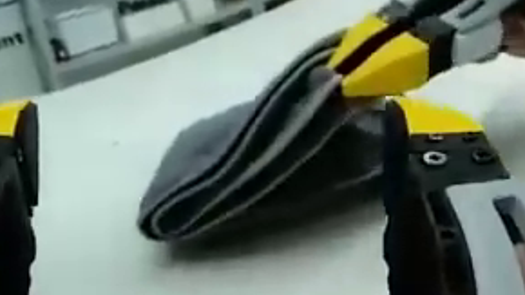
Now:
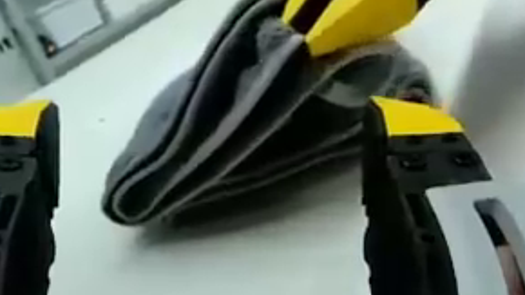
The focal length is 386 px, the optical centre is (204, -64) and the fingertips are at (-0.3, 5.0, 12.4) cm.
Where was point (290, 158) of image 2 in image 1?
[308, 195]
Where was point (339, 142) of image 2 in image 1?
[349, 185]
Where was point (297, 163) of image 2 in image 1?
[313, 199]
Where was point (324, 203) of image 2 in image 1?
[332, 236]
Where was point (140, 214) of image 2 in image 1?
[177, 230]
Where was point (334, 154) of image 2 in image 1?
[344, 193]
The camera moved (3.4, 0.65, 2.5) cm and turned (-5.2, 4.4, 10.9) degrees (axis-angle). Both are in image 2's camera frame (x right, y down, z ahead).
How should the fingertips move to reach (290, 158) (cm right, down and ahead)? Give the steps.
Match in image 1: (308, 195)
Lens distortion: too large to triangulate
Estimated depth: about 17.4 cm
Right of the camera: about 4.5 cm
Down from the camera: about 11.6 cm
From the fingertips = (right, down, depth) - fingertips = (4.5, 11.6, 17.4) - (-0.3, 5.0, 12.4) = (4.8, 6.6, 5.0) cm
Would the fingertips close on that exact spot? no
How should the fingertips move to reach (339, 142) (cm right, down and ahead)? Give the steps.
Match in image 1: (349, 185)
Lens distortion: too large to triangulate
Estimated depth: about 17.4 cm
Right of the camera: about 7.2 cm
Down from the camera: about 10.9 cm
From the fingertips = (right, down, depth) - fingertips = (7.2, 10.9, 17.4) - (-0.3, 5.0, 12.4) = (7.5, 5.9, 5.0) cm
Would the fingertips close on that exact spot? no
